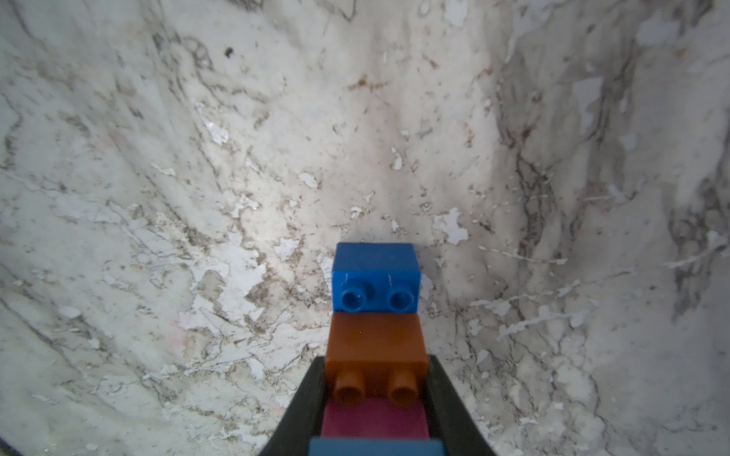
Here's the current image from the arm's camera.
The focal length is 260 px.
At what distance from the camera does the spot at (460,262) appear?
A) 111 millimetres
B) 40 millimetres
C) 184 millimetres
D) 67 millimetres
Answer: A)
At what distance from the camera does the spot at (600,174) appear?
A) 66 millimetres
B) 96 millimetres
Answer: B)
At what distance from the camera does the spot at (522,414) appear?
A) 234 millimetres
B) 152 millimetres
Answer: B)
